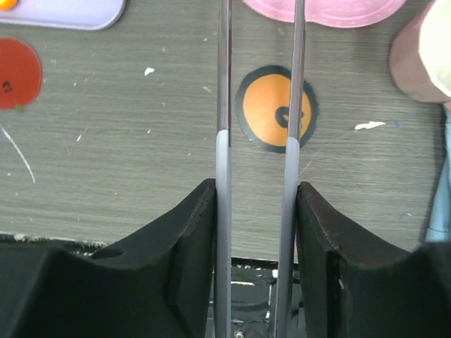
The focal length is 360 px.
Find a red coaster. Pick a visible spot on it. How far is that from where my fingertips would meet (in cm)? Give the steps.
Where the fingertips would meet: at (255, 188), depth: about 14.9 cm
Red coaster: at (2, 67), depth: about 38.0 cm
Ahead = object depth - fingertip depth = 38.0 - 14.9 = 23.1 cm
Right of the fingertips: about -27.9 cm
Down from the fingertips: about -10.3 cm
Distance = sqrt(ahead^2 + right^2 + down^2) = sqrt(23.1^2 + (-27.9)^2 + (-10.3)^2) = 37.7 cm
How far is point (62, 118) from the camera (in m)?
0.38
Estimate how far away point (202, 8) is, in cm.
36.0
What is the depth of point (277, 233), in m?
0.37
